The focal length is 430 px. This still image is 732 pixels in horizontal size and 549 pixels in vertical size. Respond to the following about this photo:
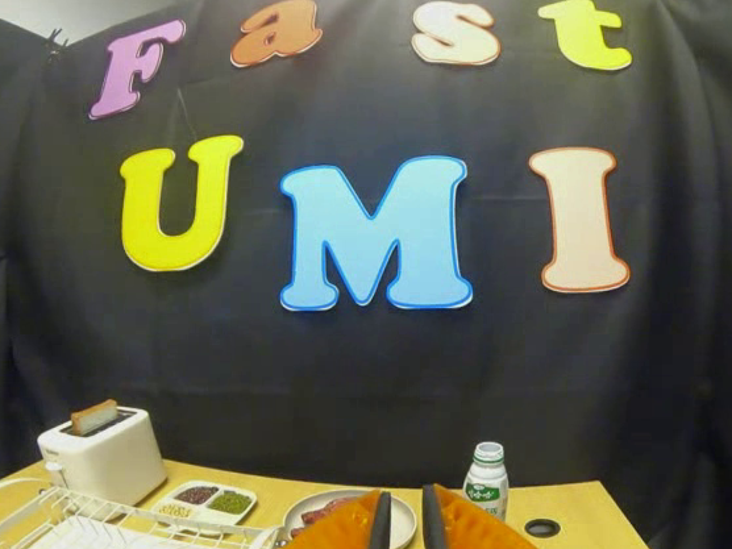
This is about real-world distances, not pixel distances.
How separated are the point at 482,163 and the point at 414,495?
2.159 feet

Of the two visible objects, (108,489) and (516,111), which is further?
(516,111)

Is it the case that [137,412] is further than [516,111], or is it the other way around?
[516,111]

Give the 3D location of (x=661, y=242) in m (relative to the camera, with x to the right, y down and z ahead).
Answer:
(0.516, -0.080, 0.633)

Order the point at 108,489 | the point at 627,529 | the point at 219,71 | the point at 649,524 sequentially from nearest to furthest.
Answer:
the point at 627,529
the point at 108,489
the point at 649,524
the point at 219,71

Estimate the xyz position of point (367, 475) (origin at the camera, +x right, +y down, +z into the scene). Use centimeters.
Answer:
(-0.4, 41.2, 69.8)

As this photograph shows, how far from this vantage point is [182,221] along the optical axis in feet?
2.588

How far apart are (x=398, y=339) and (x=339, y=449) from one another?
0.256m

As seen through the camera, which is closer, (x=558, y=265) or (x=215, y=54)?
(x=558, y=265)

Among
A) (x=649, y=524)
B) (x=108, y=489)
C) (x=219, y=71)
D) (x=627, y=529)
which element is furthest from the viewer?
(x=219, y=71)

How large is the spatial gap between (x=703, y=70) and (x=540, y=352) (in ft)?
2.512

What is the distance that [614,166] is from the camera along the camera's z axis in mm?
659

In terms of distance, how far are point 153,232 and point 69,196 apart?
31.5 centimetres

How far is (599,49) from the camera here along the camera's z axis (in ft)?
2.242

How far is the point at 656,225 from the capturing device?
0.636 meters

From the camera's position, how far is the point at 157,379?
77.6 centimetres

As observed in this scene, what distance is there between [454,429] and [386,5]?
0.992 meters

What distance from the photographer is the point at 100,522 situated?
0.456 meters

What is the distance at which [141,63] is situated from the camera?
846 millimetres

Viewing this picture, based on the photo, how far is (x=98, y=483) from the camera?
47.7cm

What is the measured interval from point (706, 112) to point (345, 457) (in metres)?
1.043

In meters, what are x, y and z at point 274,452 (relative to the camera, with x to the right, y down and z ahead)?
(-0.179, 0.373, 0.729)

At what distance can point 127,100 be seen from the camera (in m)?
0.841
